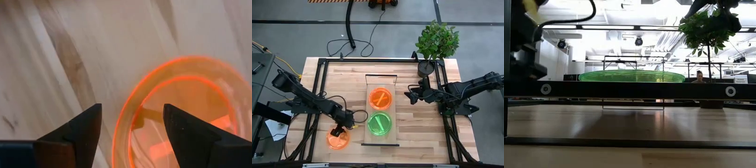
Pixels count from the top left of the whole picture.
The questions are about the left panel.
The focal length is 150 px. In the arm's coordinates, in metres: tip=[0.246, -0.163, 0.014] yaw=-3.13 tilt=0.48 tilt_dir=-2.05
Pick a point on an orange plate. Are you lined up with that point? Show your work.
Orange plate: at (193, 98)
Going straight down, the gripper lands at: (124, 107)
Gap right in the image ≈ 0.073 m
Gap up in the image ≈ 0.008 m
Image right, in the arm's axes = (cos(yaw), sin(yaw)) = (cos(-3.13), sin(-3.13)) = (-1.000, -0.012)
Image up, in the arm's axes = (-sin(yaw), cos(yaw)) = (0.012, -1.000)
Move = gap right × image right + gap up × image up = 0.073 × (-1.000, -0.012) + 0.008 × (0.012, -1.000) = (-0.073, -0.009) m
Target = tip + move = (0.246, -0.163) + (-0.073, -0.009) = (0.173, -0.172) m
Distance to move = √((-0.073)² + (-0.009)²) = 0.074 m
Lined up (within 0.02 m)? 0.074 ≥ 0.02, so no
